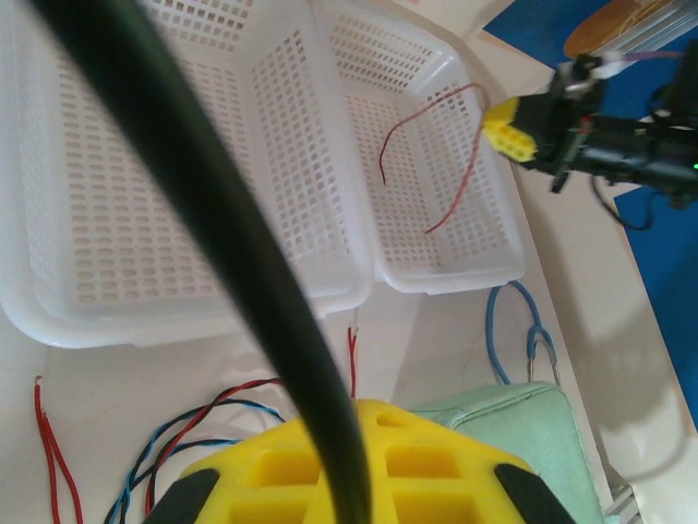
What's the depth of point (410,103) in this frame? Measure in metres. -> Maybe 0.658m.
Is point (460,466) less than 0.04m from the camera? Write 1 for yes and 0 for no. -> 0
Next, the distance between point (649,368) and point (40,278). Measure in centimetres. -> The distance is about 85.5cm.
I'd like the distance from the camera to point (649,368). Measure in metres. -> Estimated at 0.722m.
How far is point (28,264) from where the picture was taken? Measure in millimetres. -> The depth is 235mm.
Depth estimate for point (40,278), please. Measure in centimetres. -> Close to 25.9cm.
